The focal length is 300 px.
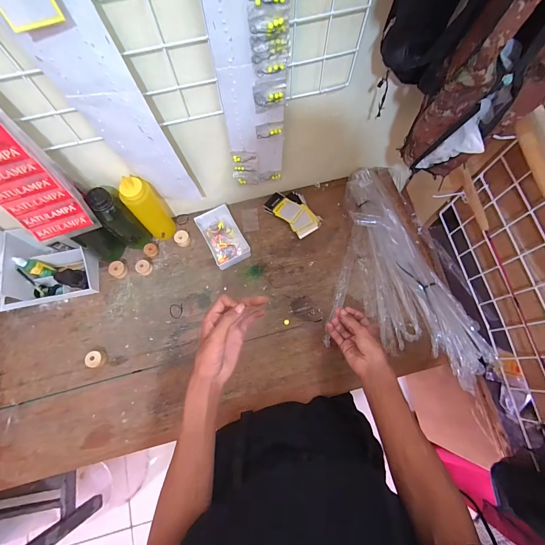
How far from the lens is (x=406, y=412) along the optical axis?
447mm

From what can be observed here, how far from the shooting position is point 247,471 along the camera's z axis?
0.41 meters

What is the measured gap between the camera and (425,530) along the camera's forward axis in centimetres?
35.9

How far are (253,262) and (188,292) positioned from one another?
0.537 feet

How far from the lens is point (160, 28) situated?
363 millimetres

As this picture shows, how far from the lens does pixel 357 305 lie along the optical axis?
67.3 cm

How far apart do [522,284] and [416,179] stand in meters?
0.39

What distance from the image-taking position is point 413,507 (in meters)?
0.38

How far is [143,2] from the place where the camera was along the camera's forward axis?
336 millimetres

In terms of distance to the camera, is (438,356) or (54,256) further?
(54,256)

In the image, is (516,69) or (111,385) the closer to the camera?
(516,69)

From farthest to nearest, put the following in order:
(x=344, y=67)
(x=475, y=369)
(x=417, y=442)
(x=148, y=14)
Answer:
1. (x=475, y=369)
2. (x=344, y=67)
3. (x=417, y=442)
4. (x=148, y=14)

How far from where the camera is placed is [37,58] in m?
0.34

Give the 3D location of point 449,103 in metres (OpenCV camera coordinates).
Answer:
(0.232, -0.222, 0.396)

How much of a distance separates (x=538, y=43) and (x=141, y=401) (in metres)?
0.82

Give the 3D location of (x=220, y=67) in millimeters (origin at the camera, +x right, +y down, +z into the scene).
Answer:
(-71, -279, 411)

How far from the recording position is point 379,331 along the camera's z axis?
64.4cm

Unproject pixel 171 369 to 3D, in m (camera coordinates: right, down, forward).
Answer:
(-0.219, 0.210, 0.650)

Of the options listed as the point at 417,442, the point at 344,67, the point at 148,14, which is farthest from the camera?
the point at 344,67

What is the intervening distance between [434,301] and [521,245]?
0.597 feet

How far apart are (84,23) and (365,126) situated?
49.4cm

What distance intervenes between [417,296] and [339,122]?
0.40 meters

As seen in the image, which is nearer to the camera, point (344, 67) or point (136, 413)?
point (344, 67)
